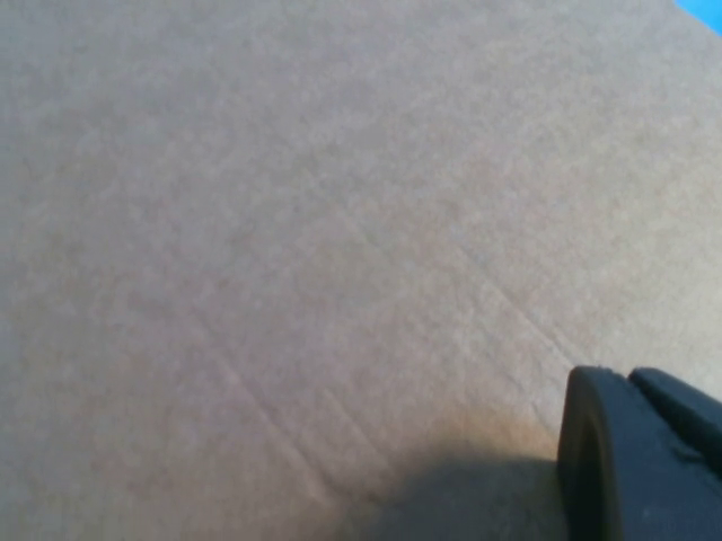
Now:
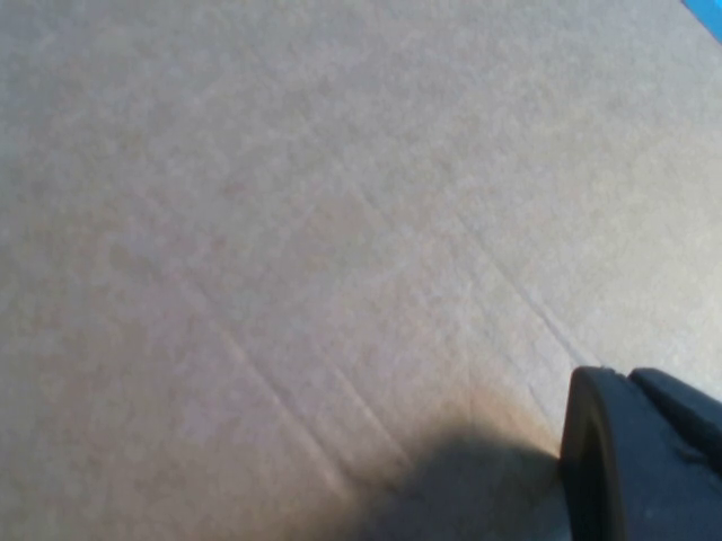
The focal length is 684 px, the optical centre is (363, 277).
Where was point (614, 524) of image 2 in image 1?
on the gripper
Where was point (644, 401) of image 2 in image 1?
on the gripper
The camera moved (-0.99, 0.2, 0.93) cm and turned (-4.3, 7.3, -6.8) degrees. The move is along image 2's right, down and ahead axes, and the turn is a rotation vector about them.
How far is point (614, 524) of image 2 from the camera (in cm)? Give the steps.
Match in image 1: it moves with the camera, so can't triangulate
Depth by eye ≈ 7.8 cm
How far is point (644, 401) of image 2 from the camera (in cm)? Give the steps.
Match in image 1: it moves with the camera, so can't triangulate
Depth by eye ≈ 10.4 cm
